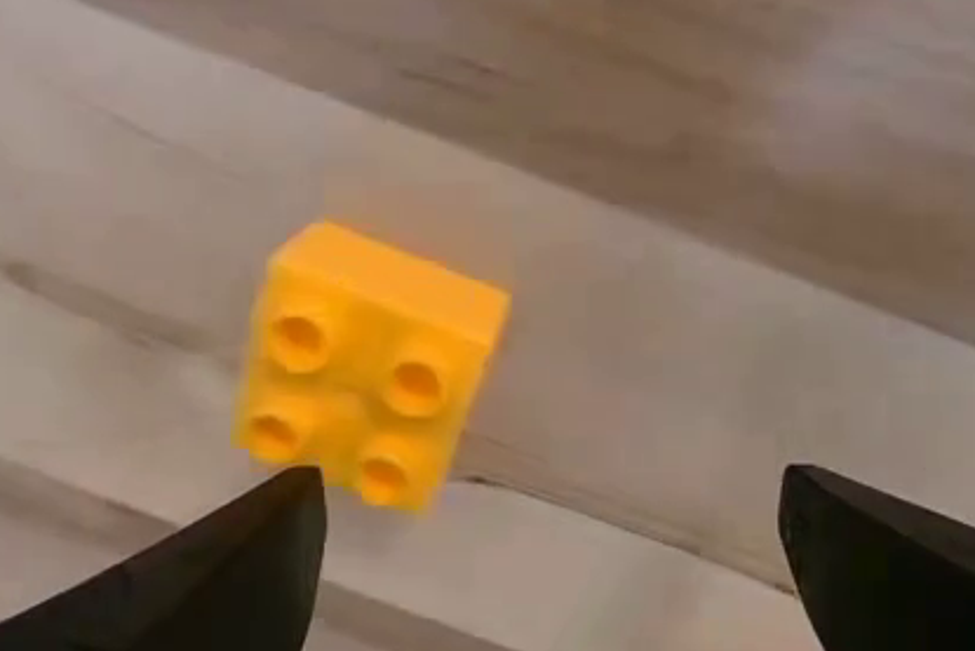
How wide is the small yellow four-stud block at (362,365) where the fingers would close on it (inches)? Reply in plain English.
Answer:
About 1.2 inches, judging by the image.
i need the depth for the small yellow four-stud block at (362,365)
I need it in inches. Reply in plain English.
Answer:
Approximately 3.9 inches.
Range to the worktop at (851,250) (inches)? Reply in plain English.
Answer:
4.2 inches.
